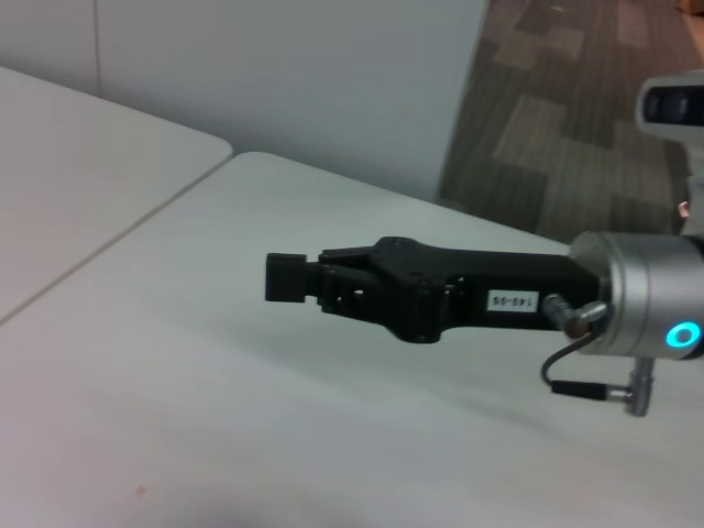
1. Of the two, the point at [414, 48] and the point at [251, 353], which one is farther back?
The point at [414, 48] is farther.
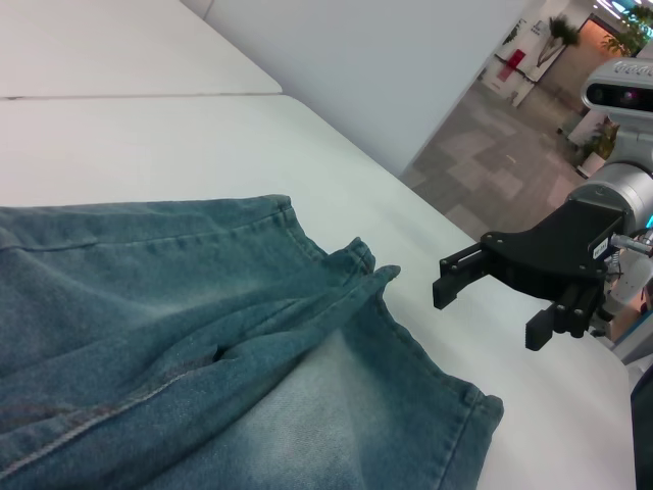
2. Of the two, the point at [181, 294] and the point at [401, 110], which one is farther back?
The point at [401, 110] is farther.
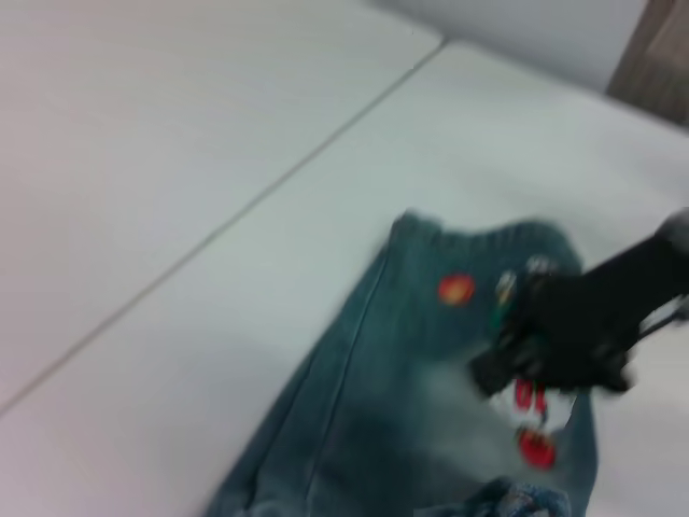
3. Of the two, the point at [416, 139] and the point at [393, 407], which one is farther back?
The point at [416, 139] is farther.
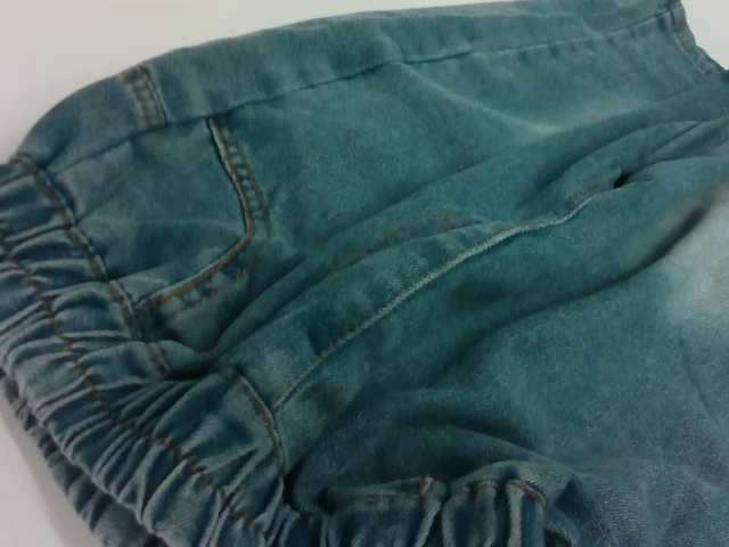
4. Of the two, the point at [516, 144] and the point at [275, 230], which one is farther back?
The point at [516, 144] is farther.
